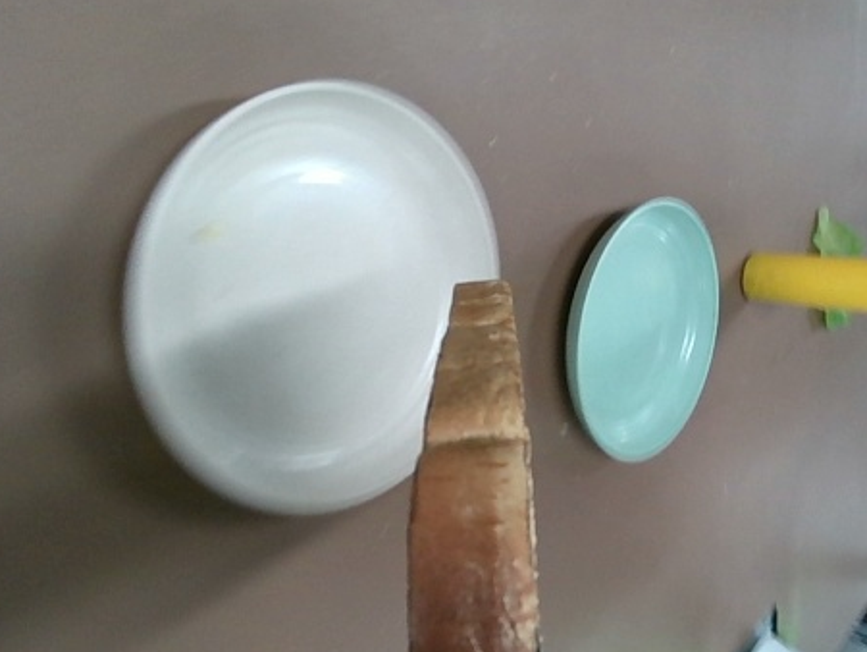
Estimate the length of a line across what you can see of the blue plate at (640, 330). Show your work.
Physical size ≈ 20.0 cm
Edge pixels: (620, 460), (664, 197)
Size in pixels = √((664 − 620)² + (460 − 197)²) = 267 px
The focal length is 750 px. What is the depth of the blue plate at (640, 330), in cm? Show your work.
Distance = focal length × physical size / size in pixels = 750 × 20.0 / 267 = 56.2 cm
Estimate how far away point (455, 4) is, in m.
0.405
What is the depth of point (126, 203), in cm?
29.4
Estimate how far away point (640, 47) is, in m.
0.543
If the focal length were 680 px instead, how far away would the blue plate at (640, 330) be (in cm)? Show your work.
Distance = focal length × physical size / size in pixels = 680 × 20.0 / 267 = 50.9 cm
